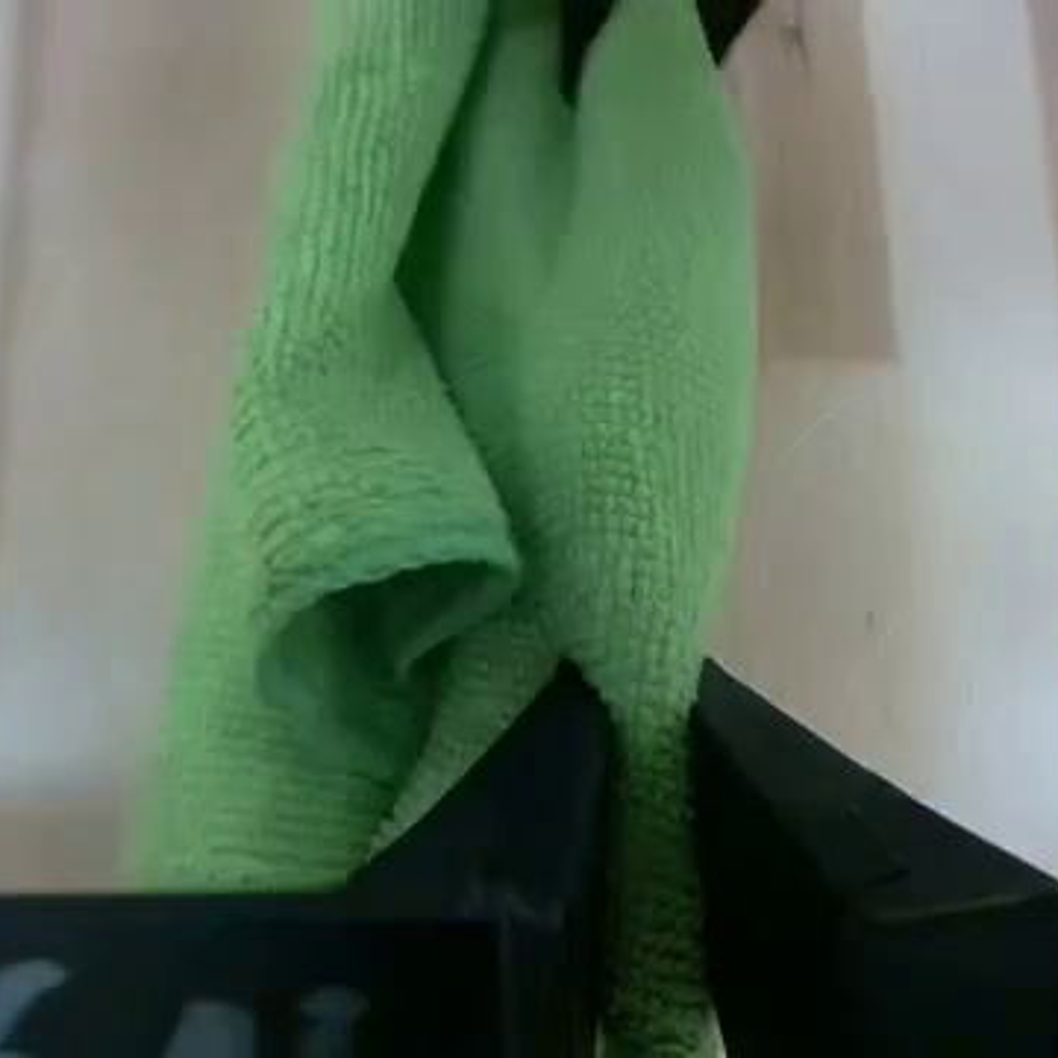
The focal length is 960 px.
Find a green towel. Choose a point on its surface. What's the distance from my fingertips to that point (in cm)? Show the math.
Where the fingertips would meet: pixel (631, 705), depth ≈ 11.0 cm
Green towel: pixel (480, 465), depth ≈ 10.7 cm
Forward = object depth - fingertip depth = 10.7 - 11.0 = -0.3 cm
Right of the fingertips ≈ -1.7 cm
Down from the fingertips ≈ -2.7 cm
Straight-line distance = √(forward² + right² + down²) = √((-0.3)² + (-1.7)² + (-2.7)²) = 3.2 cm
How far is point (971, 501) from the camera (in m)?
0.148
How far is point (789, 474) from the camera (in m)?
0.140
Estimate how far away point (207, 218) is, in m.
0.124
